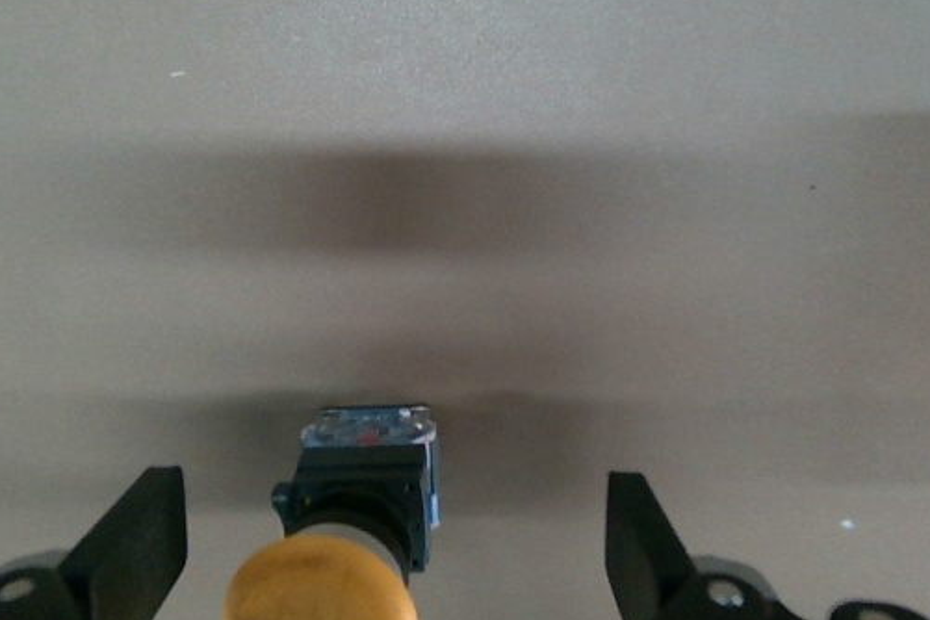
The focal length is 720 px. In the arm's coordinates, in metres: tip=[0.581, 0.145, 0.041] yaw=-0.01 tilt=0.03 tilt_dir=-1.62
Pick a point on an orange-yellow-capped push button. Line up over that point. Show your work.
Orange-yellow-capped push button: pixel (316, 606)
Where the gripper would land: (405, 471)
Gap right in the image ~ -0.015 m
Gap up in the image ~ -0.007 m
Image right, in the arm's axes = (cos(yaw), sin(yaw)) = (cos(-0.01), sin(-0.01)) = (1.000, -0.010)
Image up, in the arm's axes = (-sin(yaw), cos(yaw)) = (0.010, 1.000)
Move = gap right * image right + gap up * image up = -0.015 * (1.000, -0.010) + (-0.007) * (0.010, 1.000) = (-0.015, -0.007) m
Goal = tip + move = (0.581, 0.145) + (-0.015, -0.007) = (0.566, 0.138) m
Length of the move = sqrt((-0.015)**2 + (-0.007)**2) = 0.017 m
Lined up before moving (within 0.02 m)? 0.017 < 0.02, so yes
